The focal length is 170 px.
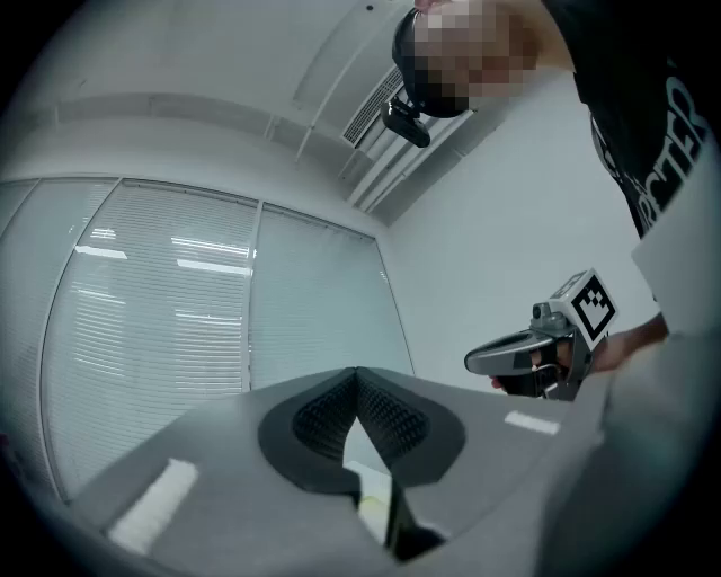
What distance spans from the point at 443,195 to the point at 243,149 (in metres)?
1.847

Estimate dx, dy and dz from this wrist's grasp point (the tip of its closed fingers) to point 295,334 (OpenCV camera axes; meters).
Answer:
(-0.334, 0.175, 0.698)

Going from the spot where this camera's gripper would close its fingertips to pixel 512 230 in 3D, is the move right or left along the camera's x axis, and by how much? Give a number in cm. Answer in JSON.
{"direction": "right", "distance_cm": 100.2}

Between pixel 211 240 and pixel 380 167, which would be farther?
pixel 380 167

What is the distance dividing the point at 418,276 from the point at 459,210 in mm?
657

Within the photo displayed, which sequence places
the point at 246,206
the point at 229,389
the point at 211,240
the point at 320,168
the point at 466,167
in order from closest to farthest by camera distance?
the point at 229,389 < the point at 211,240 < the point at 246,206 < the point at 466,167 < the point at 320,168

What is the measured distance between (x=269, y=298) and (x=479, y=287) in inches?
50.90

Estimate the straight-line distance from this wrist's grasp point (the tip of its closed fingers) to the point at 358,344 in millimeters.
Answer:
940

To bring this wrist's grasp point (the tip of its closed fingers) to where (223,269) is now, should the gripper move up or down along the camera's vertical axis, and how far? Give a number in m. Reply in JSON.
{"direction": "up", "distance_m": 0.147}

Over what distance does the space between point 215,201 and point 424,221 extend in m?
1.637

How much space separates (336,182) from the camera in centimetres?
169.5

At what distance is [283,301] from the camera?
0.841 metres

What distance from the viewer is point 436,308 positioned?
4.085 feet

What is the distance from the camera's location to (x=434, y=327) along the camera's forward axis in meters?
1.224

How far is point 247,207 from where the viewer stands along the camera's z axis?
36.11 inches

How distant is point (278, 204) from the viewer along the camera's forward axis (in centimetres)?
105.1

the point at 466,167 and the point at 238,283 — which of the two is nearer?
the point at 238,283

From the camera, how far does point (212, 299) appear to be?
625 mm

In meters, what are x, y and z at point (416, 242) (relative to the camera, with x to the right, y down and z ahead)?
(0.515, -0.426, 1.505)

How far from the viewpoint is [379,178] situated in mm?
1540

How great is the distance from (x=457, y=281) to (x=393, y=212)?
1.098 metres

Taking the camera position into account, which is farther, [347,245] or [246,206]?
[347,245]

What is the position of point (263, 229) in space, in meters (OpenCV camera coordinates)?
(-0.603, -0.368, 0.936)

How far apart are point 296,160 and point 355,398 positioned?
6.335 ft

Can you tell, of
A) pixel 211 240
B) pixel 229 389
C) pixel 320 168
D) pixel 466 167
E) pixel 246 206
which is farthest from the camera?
pixel 320 168

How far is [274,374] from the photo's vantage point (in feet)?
2.173

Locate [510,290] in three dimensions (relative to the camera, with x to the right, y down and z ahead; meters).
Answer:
(0.939, 0.009, 0.860)
